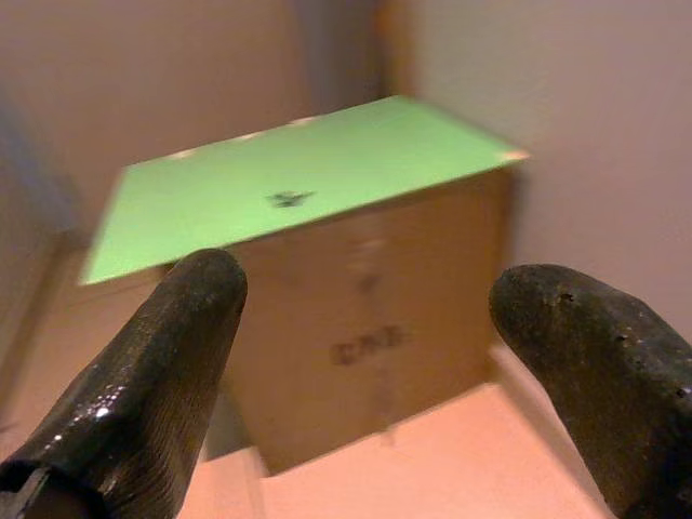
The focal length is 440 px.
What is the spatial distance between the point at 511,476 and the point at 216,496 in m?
0.50

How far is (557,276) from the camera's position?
85mm

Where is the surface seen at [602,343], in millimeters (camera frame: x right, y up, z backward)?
(41, -14, -70)

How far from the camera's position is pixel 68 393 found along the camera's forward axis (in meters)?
0.06

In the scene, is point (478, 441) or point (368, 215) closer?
point (368, 215)

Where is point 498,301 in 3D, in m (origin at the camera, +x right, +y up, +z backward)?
(0.035, -0.010, -0.100)

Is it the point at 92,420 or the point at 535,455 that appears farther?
the point at 535,455

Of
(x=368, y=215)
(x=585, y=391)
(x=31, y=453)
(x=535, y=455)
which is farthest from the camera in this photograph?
(x=535, y=455)

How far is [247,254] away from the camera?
474 millimetres

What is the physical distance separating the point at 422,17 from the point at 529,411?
2.330 ft

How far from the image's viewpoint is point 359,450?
783 millimetres

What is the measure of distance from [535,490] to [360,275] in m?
0.46

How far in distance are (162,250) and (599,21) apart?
504 millimetres

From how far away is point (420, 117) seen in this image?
77.9 cm

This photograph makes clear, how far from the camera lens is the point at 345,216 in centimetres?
49.0

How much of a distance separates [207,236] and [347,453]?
0.50m

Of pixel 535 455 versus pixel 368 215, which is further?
pixel 535 455

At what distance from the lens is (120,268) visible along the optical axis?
0.47 m

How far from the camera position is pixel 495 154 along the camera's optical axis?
0.56 m

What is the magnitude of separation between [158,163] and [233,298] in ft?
2.62

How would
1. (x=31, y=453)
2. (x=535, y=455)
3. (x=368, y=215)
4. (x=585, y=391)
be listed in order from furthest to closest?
(x=535, y=455)
(x=368, y=215)
(x=585, y=391)
(x=31, y=453)

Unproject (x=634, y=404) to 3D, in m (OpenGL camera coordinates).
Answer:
(0.042, -0.022, -0.064)

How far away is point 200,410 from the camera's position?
75mm
